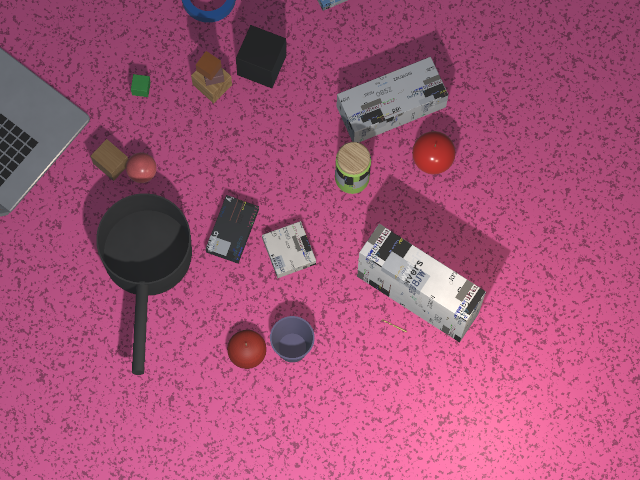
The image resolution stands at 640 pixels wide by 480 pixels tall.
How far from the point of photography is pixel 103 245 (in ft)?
12.709

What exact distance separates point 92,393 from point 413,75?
32.64 inches

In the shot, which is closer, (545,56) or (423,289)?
(423,289)

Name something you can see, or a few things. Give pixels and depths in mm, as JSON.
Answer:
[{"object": "box", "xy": [392, 100], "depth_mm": 3896}, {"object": "pot", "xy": [144, 254], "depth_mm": 3885}]

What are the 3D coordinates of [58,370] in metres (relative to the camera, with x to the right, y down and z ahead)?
(-0.474, 0.236, 3.829)

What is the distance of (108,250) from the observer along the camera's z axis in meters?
3.886

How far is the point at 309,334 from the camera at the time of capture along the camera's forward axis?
12.450 feet

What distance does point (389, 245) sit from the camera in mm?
3719

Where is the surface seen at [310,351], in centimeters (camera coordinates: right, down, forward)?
(-1.7, 20.3, 384.2)

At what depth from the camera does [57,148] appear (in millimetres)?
3930

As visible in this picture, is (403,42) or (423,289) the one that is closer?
(423,289)

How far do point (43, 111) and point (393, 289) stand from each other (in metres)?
0.742

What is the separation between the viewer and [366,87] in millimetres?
3903

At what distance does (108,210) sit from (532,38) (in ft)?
2.863

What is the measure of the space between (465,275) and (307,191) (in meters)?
0.332

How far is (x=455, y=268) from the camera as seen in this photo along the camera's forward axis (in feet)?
12.750

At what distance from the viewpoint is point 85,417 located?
12.489ft
